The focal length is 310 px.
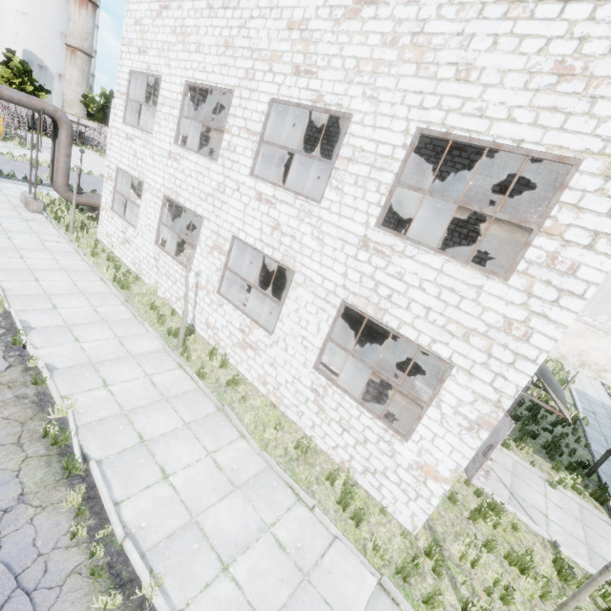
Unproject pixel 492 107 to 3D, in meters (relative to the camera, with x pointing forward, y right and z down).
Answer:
(5.46, 3.34, -3.54)

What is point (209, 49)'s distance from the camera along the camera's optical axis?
9859 millimetres

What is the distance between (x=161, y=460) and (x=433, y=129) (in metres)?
8.71

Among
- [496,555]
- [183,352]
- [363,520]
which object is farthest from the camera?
[183,352]

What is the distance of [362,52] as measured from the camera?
6.82 m

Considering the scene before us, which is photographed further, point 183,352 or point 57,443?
point 183,352

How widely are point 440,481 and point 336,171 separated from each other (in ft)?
24.1

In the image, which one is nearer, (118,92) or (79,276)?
(79,276)

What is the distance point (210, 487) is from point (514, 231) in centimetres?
1448

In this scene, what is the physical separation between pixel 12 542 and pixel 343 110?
995 cm

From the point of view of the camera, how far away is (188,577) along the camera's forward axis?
480 centimetres

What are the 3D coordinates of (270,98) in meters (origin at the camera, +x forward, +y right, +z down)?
(8.53, -0.97, -5.77)

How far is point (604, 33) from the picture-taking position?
4.57 metres

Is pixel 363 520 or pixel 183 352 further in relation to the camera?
pixel 183 352

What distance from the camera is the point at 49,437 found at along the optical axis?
5684 millimetres

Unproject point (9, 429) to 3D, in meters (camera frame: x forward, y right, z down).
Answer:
(5.85, -5.68, 2.37)

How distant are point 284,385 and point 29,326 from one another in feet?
23.7

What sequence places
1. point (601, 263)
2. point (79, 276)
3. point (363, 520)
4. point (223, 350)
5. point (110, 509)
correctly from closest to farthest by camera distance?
point (601, 263), point (110, 509), point (363, 520), point (223, 350), point (79, 276)

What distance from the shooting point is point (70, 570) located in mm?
4402

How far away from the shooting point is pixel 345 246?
741 centimetres

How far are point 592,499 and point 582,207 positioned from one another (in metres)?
11.5

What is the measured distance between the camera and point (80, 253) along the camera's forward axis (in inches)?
527

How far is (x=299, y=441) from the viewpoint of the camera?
7781 millimetres
